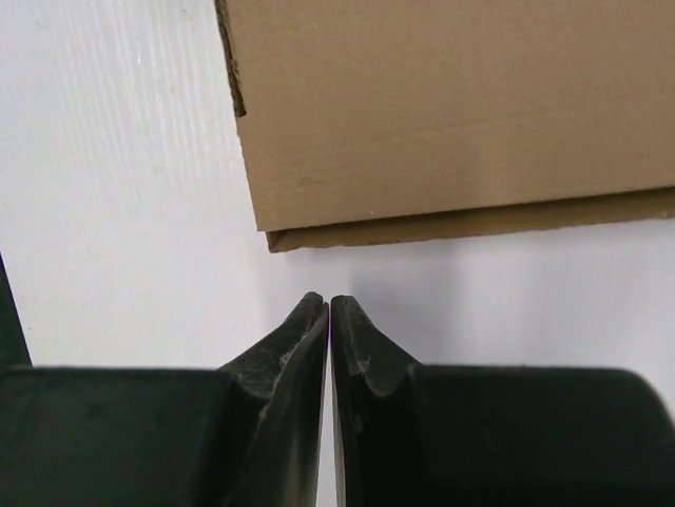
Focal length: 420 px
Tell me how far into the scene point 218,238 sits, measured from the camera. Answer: 18.8cm
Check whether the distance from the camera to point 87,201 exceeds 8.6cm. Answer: Yes
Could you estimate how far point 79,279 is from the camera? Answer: 21.1cm
